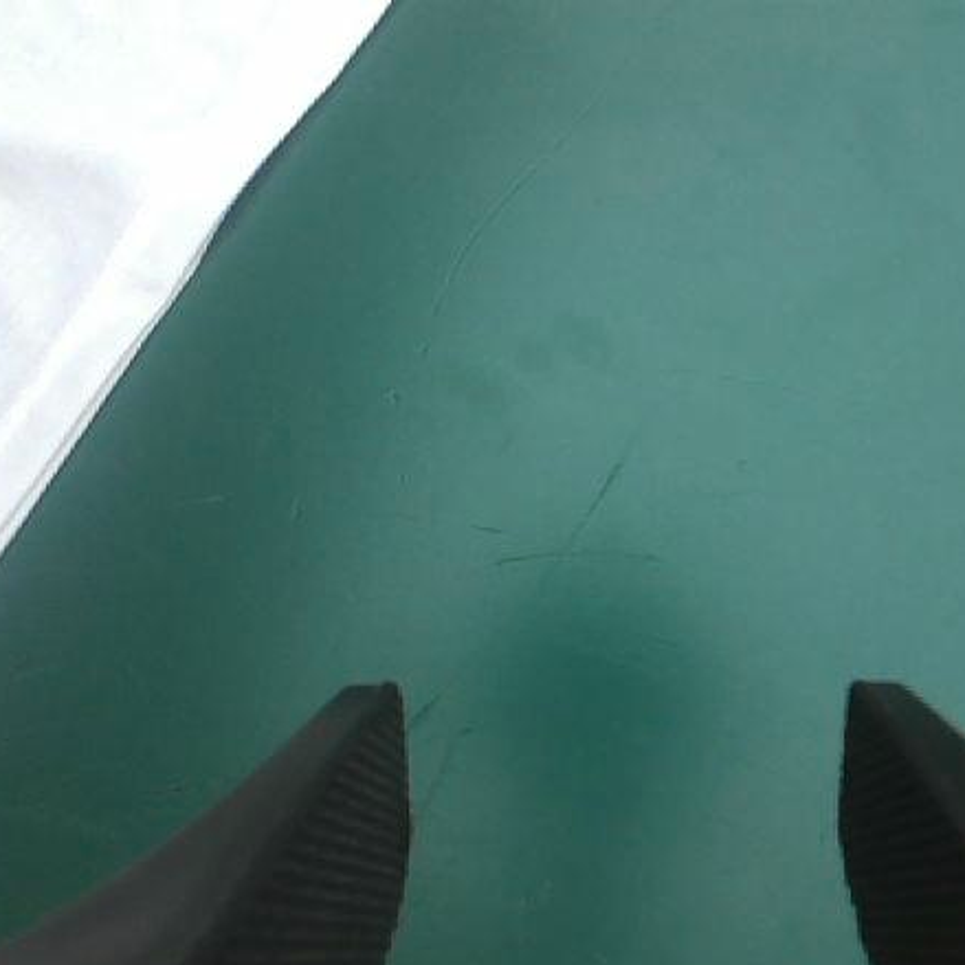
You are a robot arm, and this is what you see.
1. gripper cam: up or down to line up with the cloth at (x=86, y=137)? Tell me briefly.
Move the hand up.
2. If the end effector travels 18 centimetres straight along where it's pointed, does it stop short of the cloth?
yes
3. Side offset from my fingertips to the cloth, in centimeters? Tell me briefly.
15.6 centimetres to the left, approximately.
